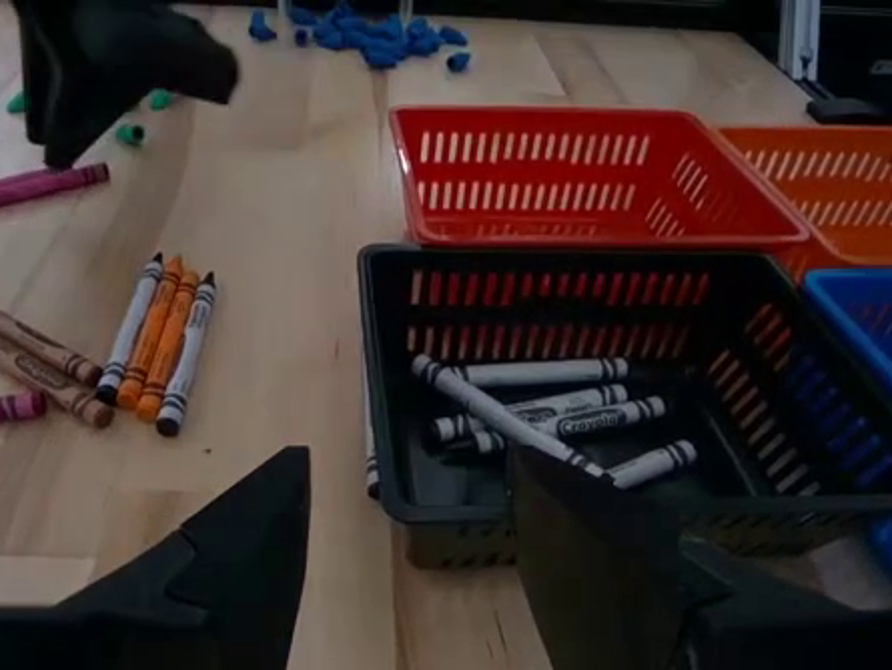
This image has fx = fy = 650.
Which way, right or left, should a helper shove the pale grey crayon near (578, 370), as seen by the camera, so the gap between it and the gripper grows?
right
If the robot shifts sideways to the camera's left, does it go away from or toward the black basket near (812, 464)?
away from
